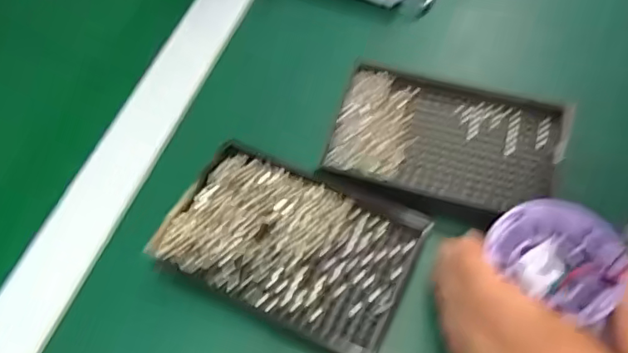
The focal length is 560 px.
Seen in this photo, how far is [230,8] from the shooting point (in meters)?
0.46

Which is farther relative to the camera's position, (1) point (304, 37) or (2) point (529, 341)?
(1) point (304, 37)

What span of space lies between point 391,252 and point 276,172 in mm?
85

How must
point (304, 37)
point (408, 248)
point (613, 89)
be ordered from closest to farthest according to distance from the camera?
1. point (408, 248)
2. point (613, 89)
3. point (304, 37)

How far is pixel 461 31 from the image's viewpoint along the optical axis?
435 millimetres

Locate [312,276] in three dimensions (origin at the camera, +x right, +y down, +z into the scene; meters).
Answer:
(-0.001, 0.056, 0.310)

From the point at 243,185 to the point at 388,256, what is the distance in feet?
0.32

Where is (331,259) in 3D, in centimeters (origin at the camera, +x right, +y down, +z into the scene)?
(1.0, 4.8, 31.6)

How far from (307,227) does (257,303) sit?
5.4 centimetres

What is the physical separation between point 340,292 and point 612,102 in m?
0.27

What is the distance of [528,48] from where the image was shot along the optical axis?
431mm

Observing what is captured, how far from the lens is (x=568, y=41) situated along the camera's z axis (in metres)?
0.43

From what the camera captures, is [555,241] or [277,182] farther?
[277,182]

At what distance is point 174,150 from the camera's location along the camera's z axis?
1.641ft

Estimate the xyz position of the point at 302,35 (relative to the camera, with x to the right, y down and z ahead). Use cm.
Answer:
(-1.0, -11.6, 47.0)

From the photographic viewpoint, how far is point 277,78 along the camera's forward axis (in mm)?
497

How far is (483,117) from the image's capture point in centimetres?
37.1

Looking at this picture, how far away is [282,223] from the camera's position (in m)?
0.32

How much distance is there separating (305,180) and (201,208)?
0.214ft

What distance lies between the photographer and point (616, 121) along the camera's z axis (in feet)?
1.42

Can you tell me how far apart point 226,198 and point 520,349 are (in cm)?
18.2

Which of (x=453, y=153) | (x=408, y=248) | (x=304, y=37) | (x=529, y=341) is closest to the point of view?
(x=529, y=341)

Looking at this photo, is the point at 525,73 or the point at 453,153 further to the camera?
the point at 525,73
